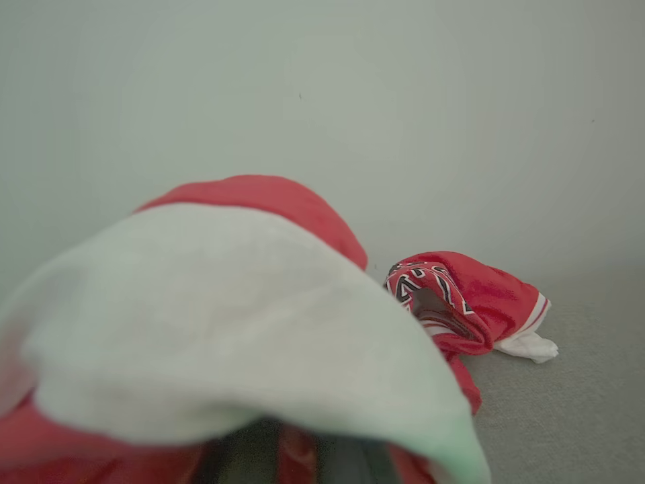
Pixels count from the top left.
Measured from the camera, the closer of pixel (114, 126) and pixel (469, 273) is pixel (469, 273).
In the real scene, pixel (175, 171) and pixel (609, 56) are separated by 0.779 meters, point to point.
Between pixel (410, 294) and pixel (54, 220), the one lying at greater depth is pixel (54, 220).
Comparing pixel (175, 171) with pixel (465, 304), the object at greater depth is pixel (175, 171).
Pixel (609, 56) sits 0.583 meters from the camera.
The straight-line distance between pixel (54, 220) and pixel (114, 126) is 0.229 meters.
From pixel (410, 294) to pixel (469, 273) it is 0.081 meters.
